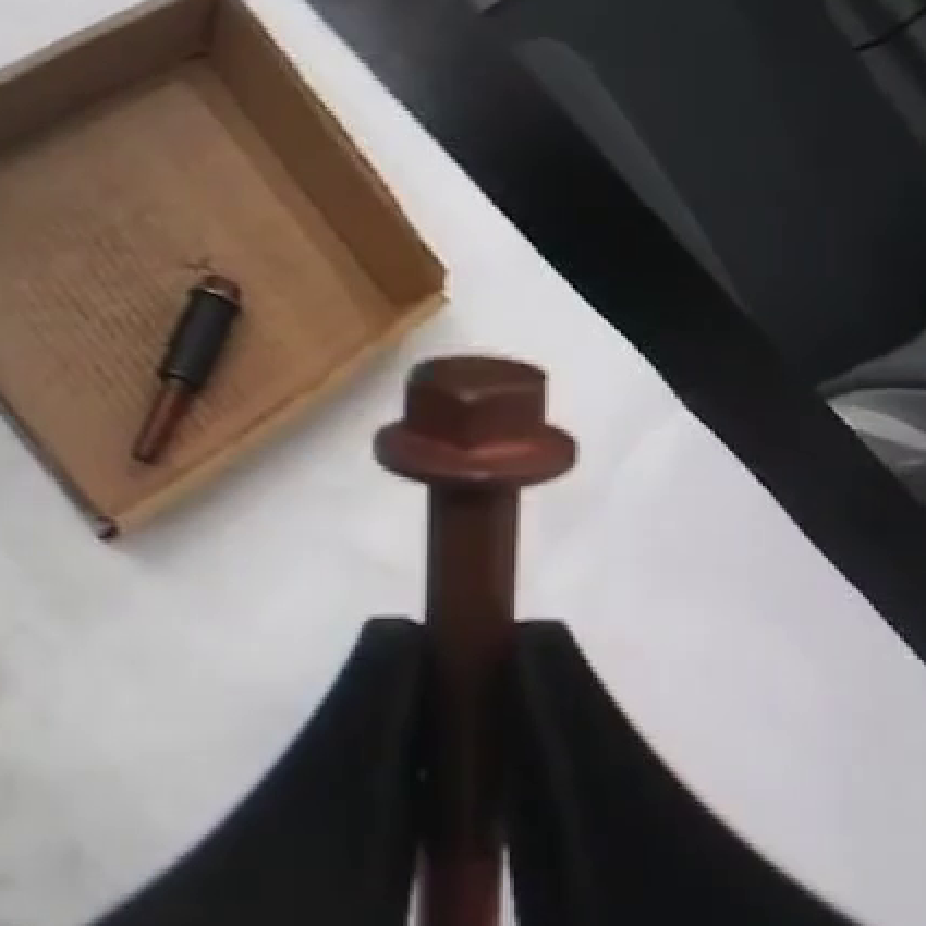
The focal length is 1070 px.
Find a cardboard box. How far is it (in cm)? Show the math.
Location: (35, 234)
Edge pixels: (21, 62), (281, 426)
Span in the image = √((281 − 21)² + (426 − 62)²) = 447 px
True span ≈ 15.2 cm
Depth = focal length × true span / span in the image = 1070 × 15.2 / 447 = 36.4 cm
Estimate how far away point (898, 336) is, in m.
0.950
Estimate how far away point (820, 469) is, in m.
0.512
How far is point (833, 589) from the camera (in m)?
0.496
